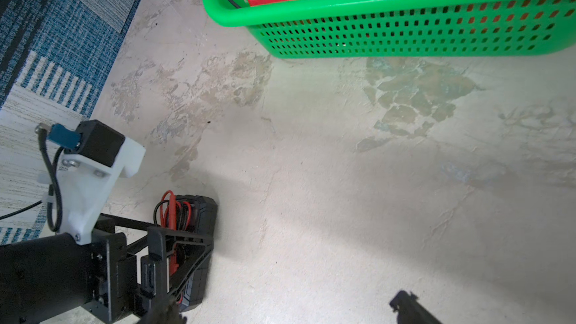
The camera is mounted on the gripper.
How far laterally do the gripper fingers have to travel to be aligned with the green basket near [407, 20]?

Right: 9.6 centimeters.

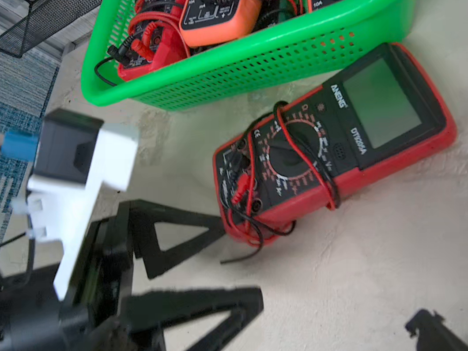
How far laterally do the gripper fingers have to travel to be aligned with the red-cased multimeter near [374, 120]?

Right: 7.2 centimeters.

